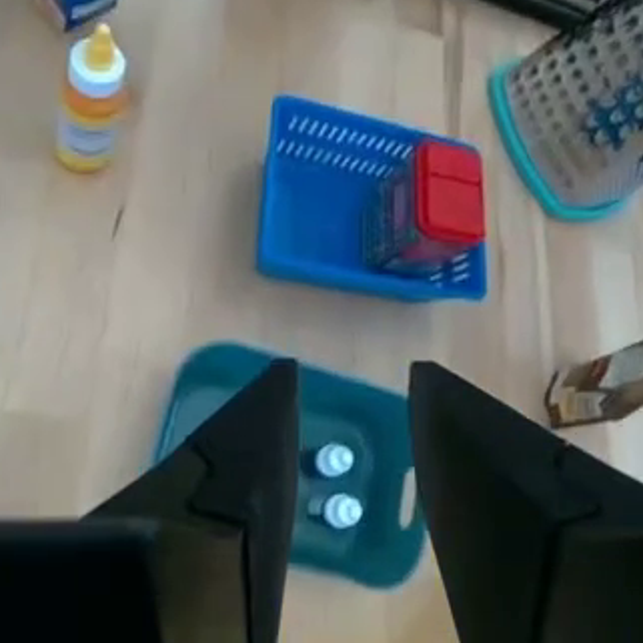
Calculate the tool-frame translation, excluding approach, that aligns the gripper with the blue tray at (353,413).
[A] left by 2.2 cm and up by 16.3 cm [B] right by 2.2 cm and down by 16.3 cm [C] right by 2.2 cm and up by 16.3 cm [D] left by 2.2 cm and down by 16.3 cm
[B]
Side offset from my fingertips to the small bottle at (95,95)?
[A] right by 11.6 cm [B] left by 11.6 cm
[B]
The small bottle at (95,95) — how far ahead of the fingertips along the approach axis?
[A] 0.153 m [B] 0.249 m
[B]
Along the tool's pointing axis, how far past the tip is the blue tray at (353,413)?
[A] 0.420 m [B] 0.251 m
[B]
